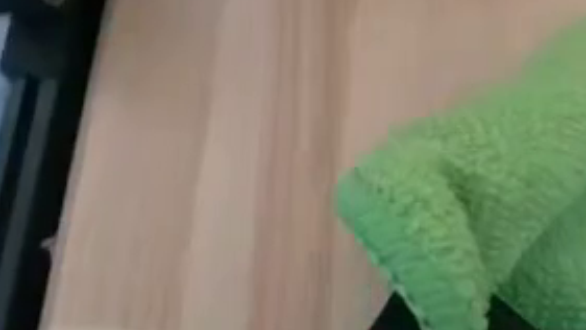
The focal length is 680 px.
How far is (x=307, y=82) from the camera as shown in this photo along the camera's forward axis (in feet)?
0.744

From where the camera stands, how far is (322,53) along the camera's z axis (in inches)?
9.00

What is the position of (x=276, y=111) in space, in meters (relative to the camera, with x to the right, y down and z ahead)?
(-0.005, -0.017, 0.227)

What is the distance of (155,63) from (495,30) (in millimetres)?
118

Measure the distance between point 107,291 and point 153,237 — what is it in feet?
0.073

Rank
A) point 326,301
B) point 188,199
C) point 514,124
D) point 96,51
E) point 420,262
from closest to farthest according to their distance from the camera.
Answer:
point 420,262 < point 514,124 < point 326,301 < point 188,199 < point 96,51

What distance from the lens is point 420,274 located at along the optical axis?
0.295 feet

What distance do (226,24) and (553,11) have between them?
11.1cm

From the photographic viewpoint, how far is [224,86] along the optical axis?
0.236m

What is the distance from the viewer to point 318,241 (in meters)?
0.208

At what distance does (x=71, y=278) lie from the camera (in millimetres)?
231

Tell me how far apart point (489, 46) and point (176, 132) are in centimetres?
10.7

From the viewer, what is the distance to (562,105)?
12.1 cm

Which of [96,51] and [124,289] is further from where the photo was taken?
[96,51]

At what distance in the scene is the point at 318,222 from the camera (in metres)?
0.210

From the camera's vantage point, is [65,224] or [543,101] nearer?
[543,101]

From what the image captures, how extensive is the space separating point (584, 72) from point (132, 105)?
162mm

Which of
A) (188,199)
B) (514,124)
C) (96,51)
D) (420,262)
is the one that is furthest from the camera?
(96,51)

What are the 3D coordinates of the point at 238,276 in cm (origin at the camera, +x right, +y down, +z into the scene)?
(-1.6, 3.4, 21.3)

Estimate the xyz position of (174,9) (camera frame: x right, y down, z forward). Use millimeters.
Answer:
(-41, -55, 254)

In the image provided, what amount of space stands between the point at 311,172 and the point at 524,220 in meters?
0.110

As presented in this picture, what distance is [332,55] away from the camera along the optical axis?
0.745 ft
